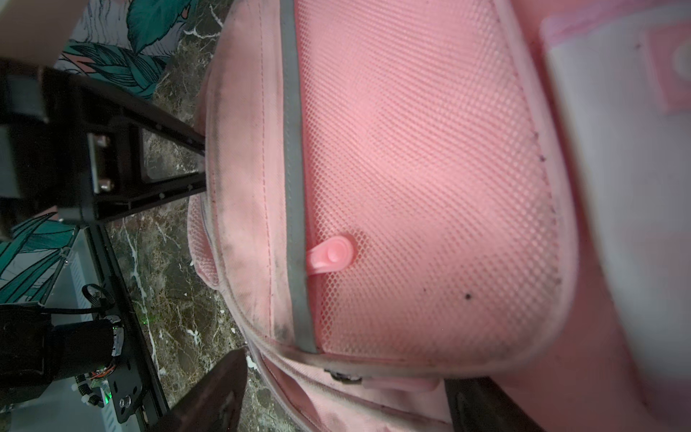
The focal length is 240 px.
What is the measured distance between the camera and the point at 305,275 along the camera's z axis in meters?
0.100

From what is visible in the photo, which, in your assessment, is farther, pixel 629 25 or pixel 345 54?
pixel 345 54

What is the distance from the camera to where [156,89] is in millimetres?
440

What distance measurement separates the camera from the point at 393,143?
0.293 feet

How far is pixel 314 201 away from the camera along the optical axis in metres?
0.103

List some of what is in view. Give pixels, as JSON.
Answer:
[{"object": "mesh pocket", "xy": [430, 187]}]

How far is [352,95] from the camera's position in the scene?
4.03 inches

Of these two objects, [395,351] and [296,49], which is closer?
[395,351]

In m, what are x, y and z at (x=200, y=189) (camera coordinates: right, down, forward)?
(-0.086, -0.019, 0.146)

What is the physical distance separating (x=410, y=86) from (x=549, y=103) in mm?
43

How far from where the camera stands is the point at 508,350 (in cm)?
6.7

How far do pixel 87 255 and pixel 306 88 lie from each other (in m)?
0.599

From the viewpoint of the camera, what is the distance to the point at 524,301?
67 millimetres

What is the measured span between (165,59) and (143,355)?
490mm

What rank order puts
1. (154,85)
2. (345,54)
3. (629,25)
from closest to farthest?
(629,25)
(345,54)
(154,85)

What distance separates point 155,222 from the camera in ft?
1.212

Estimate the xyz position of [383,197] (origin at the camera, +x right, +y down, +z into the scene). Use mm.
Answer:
(15, -9, 90)

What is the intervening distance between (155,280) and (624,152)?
45.2 centimetres
